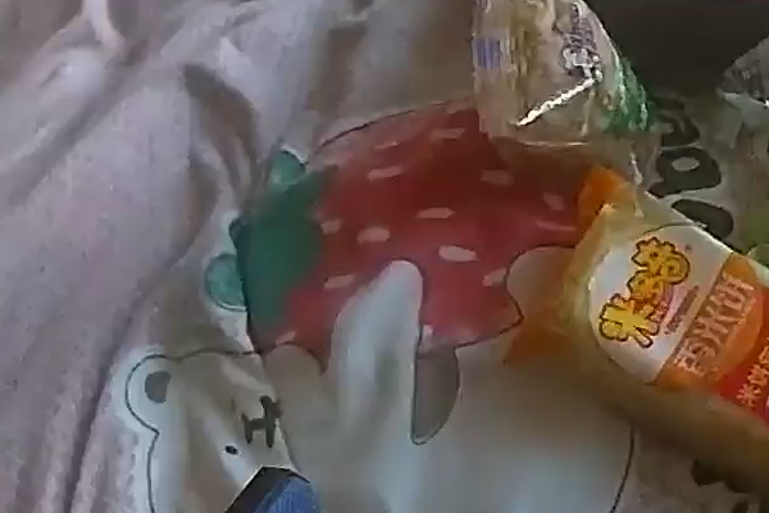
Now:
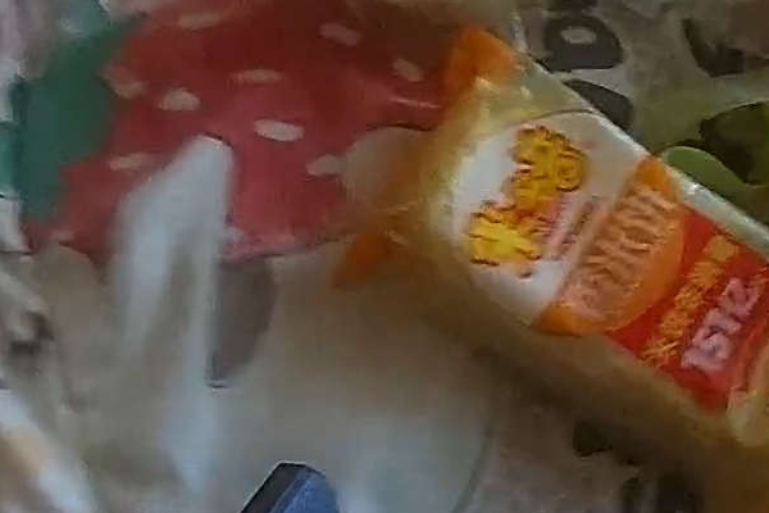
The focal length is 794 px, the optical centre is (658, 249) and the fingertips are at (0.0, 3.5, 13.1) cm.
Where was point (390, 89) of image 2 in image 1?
[540, 218]
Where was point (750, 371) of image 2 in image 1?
out of view
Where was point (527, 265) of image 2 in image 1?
[646, 339]
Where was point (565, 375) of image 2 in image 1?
[681, 421]
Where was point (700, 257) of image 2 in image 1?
out of view
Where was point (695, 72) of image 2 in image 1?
out of view
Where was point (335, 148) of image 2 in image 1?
[501, 264]
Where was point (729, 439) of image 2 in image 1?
out of view
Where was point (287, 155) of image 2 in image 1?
[465, 272]
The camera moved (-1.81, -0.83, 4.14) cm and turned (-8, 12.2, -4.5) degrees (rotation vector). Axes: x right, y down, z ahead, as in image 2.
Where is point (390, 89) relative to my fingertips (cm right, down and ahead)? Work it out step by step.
In image 1: (540, 218)
Lens distortion: too large to triangulate
Estimated depth ≈ 14.5 cm
Right of the camera ≈ -5.2 cm
Down from the camera ≈ -3.1 cm
Offset = (right, down, depth) - fingertips = (-5.2, -3.1, 14.5) - (0.0, 3.5, 13.1) = (-5.2, -6.6, 1.4) cm
Between the fingers? no
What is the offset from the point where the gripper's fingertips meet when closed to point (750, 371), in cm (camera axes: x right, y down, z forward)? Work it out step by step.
In image 1: out of view, so can't triangulate
Estimated depth ≈ 12.5 cm
Right of the camera = (x - centre x) · depth / focal length = (750 - 658) · 12.5 / 794 = 1.4 cm
Down from the camera = (y - centre y) · depth / focal length = (371 - 249) · 12.5 / 794 = 1.9 cm
Offset = (right, down, depth) - fingertips = (1.4, 1.9, 12.5) - (0.0, 3.5, 13.1) = (1.4, -1.6, -0.6) cm
Between the fingers? maybe
